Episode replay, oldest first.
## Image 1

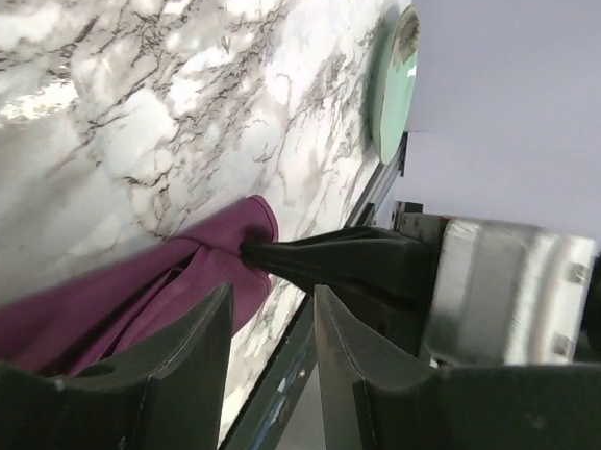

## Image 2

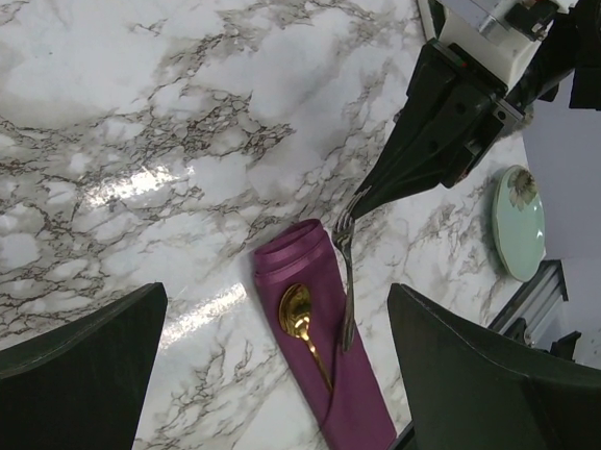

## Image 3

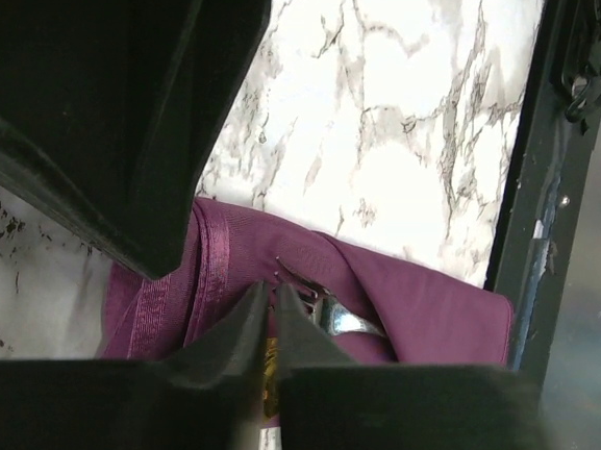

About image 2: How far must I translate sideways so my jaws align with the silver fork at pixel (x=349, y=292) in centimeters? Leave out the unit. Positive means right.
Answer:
+6.5
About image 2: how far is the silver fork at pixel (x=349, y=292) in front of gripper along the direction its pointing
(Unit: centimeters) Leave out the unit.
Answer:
13.9
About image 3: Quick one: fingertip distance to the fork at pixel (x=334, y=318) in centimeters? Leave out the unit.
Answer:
5.2
